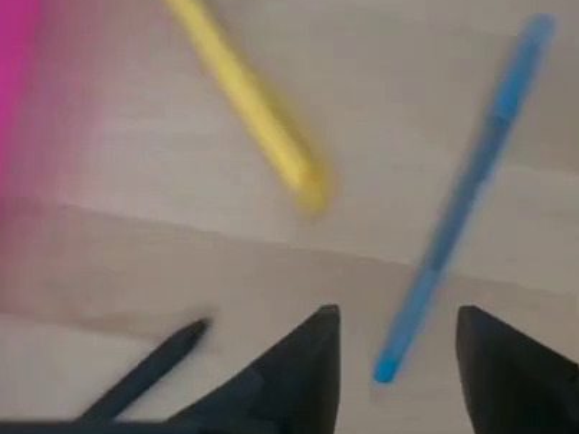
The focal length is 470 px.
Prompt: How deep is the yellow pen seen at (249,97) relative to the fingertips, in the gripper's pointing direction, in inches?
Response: 3.4 inches

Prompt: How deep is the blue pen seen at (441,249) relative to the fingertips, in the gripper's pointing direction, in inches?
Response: 2.9 inches

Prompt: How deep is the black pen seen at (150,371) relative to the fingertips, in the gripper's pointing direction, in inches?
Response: 2.3 inches

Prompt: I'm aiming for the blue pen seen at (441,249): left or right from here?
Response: right

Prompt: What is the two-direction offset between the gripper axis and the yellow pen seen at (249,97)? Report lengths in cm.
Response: 5.1 centimetres left; 4.6 centimetres up

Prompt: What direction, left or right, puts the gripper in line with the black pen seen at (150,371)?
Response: left

